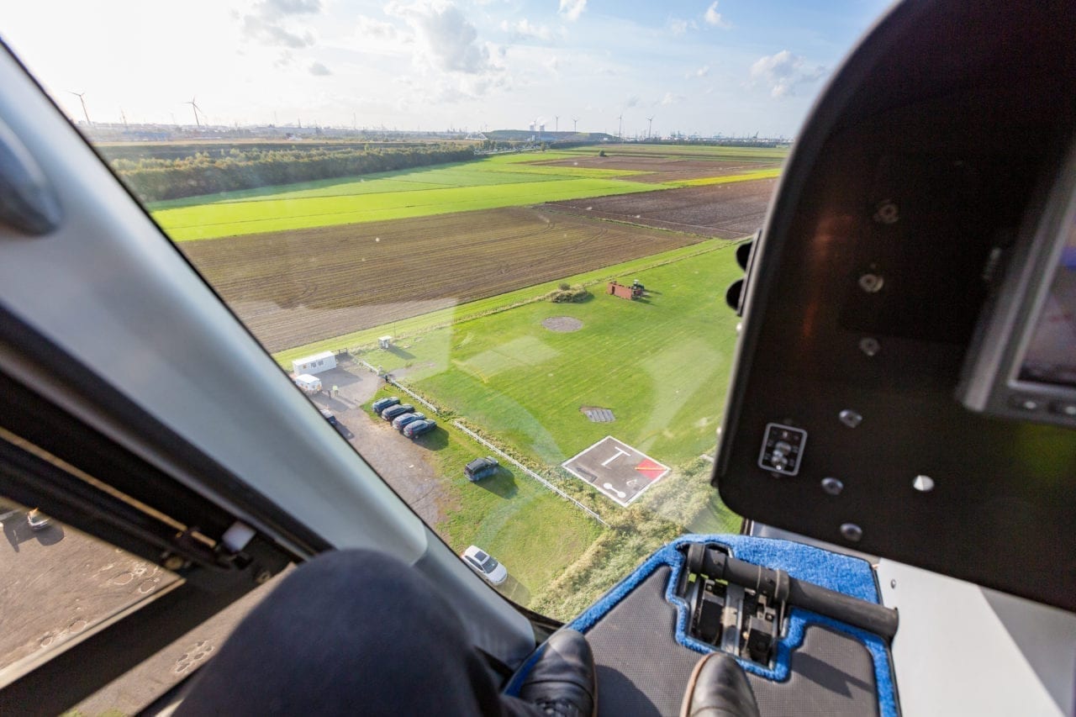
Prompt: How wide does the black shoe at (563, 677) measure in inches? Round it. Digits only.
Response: 5

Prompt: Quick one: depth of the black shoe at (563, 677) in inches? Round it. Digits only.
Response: 28

